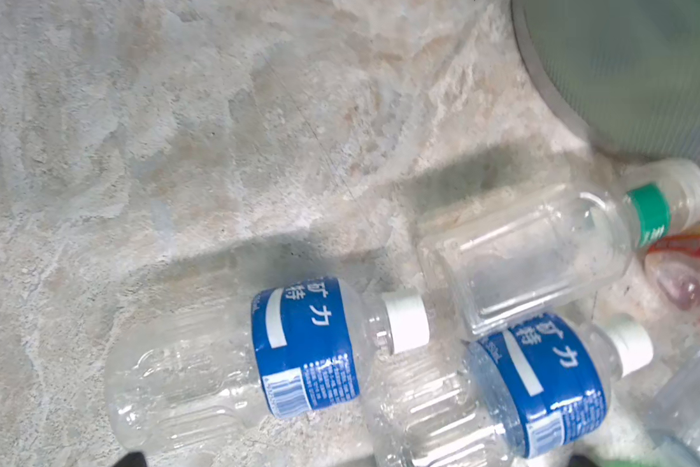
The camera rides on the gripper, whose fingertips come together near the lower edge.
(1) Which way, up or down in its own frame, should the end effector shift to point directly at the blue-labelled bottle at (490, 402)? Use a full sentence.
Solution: To aim directly at the blue-labelled bottle at (490, 402), the end effector must shift, in its own frame, down.
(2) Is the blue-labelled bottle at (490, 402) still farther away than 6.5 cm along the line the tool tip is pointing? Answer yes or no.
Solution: Yes.
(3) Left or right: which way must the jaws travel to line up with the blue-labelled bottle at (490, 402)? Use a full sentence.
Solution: The side of the gripper that the blue-labelled bottle at (490, 402) is on is the right.
